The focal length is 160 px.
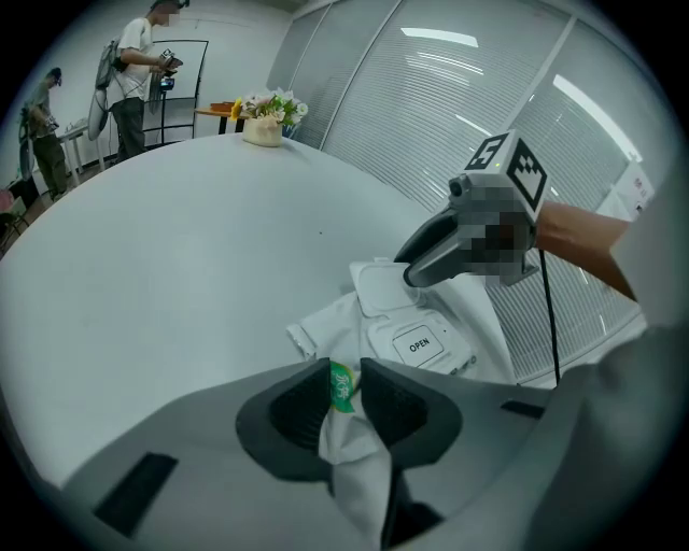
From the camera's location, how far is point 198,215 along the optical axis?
0.540 ft

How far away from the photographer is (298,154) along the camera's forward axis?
0.47 m

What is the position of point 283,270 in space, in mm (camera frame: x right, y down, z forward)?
(-69, -10, 176)

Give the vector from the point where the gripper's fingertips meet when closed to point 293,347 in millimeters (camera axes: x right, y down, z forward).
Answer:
(-53, 5, 21)

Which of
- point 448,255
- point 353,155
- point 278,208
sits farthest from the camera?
point 353,155

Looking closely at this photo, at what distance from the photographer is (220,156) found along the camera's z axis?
0.28 meters

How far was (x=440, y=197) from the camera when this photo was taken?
740 millimetres

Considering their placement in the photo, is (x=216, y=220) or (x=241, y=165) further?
(x=241, y=165)

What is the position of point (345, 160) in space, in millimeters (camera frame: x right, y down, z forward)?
(-1, -938, 1115)

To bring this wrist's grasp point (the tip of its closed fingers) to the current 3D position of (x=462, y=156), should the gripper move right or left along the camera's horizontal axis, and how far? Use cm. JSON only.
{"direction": "right", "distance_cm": 56.9}

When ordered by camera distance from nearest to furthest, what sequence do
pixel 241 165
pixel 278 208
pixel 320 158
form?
pixel 278 208 < pixel 241 165 < pixel 320 158

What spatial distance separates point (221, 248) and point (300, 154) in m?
0.51

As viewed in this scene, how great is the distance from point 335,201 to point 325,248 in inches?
6.46

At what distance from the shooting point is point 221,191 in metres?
0.21

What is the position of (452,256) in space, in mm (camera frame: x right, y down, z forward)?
(100, -21, 135)

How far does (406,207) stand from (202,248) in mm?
605

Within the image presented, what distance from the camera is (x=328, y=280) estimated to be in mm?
195

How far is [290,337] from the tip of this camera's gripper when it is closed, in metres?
0.06

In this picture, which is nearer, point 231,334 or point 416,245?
point 231,334

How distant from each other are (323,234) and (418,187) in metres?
0.85

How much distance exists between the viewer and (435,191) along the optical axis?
0.75m

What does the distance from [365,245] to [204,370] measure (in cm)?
26.4

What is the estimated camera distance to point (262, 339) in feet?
0.41

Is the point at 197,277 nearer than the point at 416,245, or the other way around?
the point at 197,277

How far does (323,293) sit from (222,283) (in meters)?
0.10

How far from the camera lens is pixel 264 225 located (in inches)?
8.06
